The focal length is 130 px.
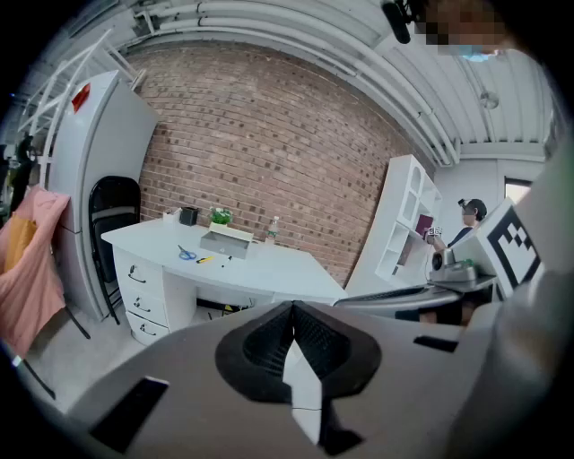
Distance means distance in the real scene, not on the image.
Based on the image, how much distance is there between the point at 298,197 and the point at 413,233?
4.058ft

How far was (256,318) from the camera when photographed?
7.1cm

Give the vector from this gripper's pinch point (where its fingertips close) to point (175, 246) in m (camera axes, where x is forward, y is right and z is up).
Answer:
(0.406, -0.536, -0.012)

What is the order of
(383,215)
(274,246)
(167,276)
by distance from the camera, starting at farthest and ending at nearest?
(383,215) > (274,246) > (167,276)

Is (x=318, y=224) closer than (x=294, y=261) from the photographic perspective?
No

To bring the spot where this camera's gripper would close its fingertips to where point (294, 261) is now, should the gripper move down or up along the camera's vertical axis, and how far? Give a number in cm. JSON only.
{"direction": "down", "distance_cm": 13.5}

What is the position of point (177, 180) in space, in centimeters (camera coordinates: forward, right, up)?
(81.2, -84.6, 39.0)

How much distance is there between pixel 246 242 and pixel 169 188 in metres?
0.780

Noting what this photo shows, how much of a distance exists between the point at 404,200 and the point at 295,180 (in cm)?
94.3

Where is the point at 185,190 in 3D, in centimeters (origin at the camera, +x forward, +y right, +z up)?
(84.4, -78.1, 31.3)

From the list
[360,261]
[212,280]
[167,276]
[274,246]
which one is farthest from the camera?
[360,261]

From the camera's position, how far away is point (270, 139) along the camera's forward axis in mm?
903

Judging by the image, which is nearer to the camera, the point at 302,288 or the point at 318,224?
the point at 302,288

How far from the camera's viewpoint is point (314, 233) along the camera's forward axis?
3.800 feet

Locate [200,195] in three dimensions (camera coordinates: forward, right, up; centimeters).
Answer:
(88.4, -66.2, 27.1)

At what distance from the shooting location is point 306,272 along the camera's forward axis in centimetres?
74.1

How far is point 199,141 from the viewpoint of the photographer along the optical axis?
784mm

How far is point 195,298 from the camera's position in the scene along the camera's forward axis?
0.941 meters

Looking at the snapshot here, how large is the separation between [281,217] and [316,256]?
48.9cm

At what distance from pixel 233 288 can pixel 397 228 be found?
131.5 cm

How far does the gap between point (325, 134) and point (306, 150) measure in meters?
0.236

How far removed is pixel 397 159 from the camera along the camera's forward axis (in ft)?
3.332

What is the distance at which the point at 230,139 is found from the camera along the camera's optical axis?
0.839 metres

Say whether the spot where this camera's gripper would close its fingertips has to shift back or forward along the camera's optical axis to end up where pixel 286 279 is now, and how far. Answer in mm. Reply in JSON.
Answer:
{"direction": "forward", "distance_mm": 484}

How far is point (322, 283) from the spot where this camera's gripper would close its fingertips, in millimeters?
599

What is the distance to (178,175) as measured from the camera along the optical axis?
2.645 ft
